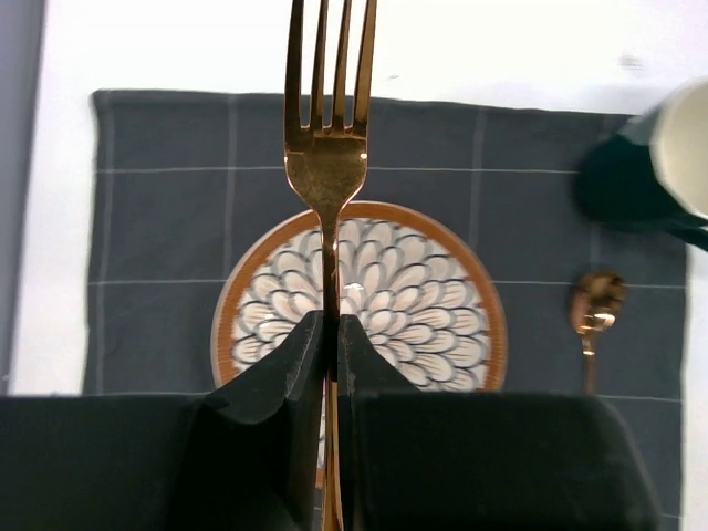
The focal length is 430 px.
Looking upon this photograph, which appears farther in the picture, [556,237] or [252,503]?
[556,237]

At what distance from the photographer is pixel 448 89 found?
34.8 centimetres

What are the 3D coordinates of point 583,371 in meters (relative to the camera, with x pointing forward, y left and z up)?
(0.334, -0.183, -0.077)

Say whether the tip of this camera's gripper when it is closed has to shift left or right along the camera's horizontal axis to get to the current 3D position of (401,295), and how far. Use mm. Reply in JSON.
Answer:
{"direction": "right", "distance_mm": 45}

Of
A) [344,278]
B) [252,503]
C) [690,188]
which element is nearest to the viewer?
[252,503]

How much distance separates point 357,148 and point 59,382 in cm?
34.2

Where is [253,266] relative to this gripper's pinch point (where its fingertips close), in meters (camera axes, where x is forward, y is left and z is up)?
(0.162, 0.063, 0.022)

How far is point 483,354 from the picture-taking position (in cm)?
31.1

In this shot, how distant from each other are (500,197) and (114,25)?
346 mm

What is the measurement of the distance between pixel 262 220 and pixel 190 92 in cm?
11.9

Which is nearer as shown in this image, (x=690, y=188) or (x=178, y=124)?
(x=690, y=188)

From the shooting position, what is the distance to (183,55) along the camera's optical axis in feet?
1.151

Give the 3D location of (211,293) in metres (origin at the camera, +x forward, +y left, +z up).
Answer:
(0.339, 0.108, -0.017)

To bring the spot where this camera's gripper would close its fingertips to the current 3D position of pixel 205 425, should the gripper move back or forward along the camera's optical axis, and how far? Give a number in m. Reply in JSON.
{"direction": "back", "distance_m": 0.107}

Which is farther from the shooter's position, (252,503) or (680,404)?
(680,404)

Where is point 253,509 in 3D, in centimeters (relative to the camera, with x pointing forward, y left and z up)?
(6.4, 1.4, -3.6)

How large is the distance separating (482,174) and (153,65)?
0.925ft

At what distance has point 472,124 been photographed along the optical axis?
34.3 cm

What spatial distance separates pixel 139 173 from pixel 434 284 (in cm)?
24.9

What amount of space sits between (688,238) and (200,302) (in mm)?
360

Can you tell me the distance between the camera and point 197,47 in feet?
1.152

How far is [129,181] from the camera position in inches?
13.52

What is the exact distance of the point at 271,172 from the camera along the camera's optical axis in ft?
1.127

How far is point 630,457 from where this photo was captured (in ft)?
0.100

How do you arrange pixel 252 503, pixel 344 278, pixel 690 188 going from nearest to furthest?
pixel 252 503
pixel 690 188
pixel 344 278

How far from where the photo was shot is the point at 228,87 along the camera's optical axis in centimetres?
34.9

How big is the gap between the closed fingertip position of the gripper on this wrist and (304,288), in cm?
18.4
